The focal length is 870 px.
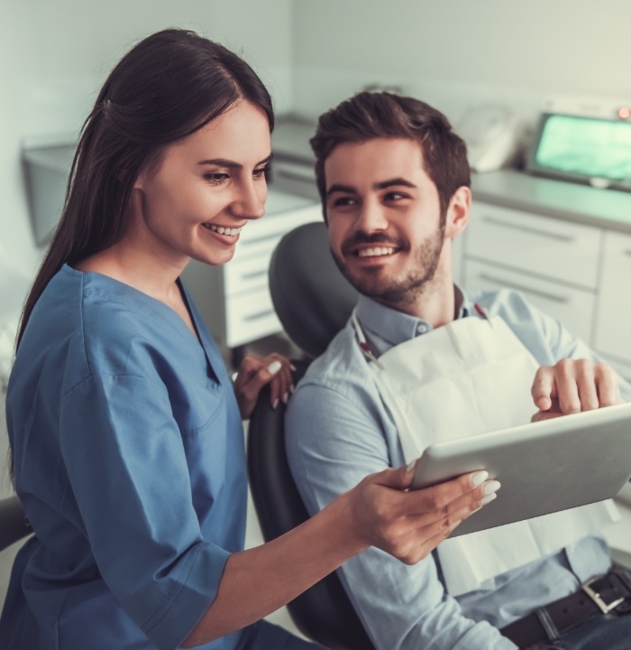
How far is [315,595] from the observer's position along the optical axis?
1255 mm

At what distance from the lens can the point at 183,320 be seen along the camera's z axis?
3.94 ft

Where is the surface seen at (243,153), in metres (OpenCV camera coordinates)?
(-0.09, -0.21, 1.06)

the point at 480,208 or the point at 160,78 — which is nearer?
the point at 160,78

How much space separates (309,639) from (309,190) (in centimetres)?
240

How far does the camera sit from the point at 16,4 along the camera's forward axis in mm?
3463

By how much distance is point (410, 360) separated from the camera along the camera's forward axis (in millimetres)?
1407

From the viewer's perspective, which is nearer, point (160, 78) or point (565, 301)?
point (160, 78)

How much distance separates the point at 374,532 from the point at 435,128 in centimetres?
82

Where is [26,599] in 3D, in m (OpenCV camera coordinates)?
(-0.38, 0.37, 1.16)

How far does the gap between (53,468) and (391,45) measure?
130 inches

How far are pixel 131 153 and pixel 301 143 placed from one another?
283 cm

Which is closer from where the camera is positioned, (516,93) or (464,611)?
(464,611)

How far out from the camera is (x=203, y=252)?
1.09m

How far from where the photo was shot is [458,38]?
3.69 m

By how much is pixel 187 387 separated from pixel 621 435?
518 millimetres

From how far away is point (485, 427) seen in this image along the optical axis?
1390mm

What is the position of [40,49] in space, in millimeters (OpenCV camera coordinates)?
(-1133, -1133, 3596)

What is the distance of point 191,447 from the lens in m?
1.08

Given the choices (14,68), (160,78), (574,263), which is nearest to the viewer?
(160,78)

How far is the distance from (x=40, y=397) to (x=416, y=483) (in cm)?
44

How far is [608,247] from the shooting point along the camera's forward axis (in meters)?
2.76

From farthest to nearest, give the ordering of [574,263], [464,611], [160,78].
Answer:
[574,263]
[464,611]
[160,78]
